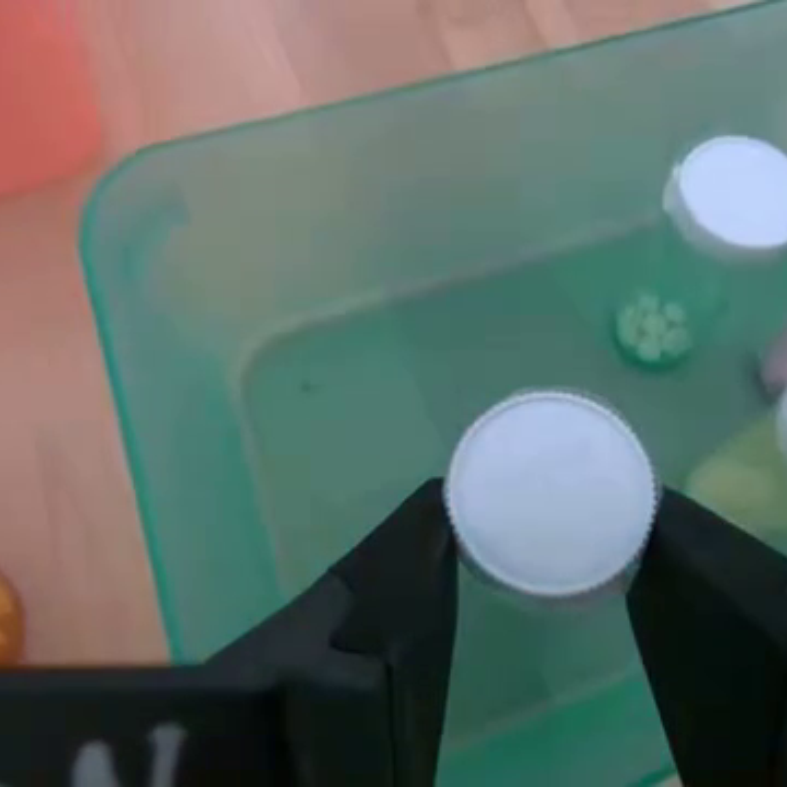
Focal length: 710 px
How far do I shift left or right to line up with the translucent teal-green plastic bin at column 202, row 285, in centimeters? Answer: 8.7 to the left
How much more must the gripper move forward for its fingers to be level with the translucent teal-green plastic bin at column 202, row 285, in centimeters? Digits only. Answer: 9.3
